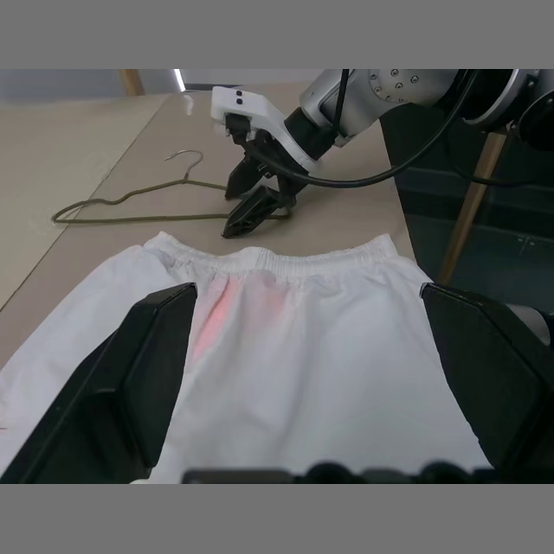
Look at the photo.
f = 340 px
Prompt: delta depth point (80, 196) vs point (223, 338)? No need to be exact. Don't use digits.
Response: nineteen centimetres

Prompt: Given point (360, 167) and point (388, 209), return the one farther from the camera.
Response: point (360, 167)

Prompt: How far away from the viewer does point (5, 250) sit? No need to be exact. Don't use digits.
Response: thirty-nine centimetres

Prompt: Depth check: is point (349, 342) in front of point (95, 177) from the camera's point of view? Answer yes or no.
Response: yes

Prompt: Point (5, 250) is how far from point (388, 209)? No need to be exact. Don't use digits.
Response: forty-three centimetres

